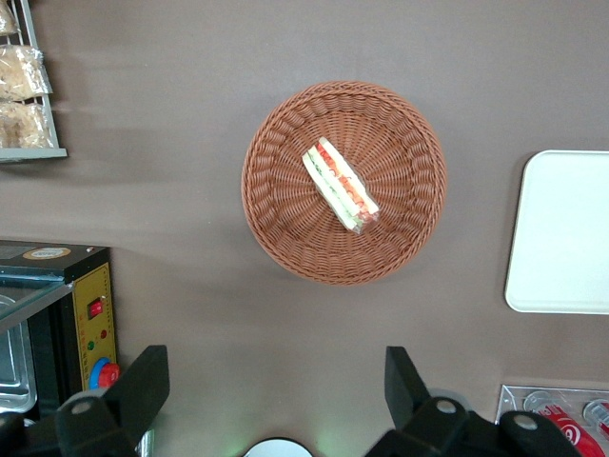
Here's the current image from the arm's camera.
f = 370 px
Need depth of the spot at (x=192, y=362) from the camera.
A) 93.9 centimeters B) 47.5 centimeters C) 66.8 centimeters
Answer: C
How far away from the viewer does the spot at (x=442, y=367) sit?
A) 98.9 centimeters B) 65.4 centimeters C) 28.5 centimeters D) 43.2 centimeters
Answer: B
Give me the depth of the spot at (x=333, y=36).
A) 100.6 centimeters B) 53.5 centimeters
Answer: B
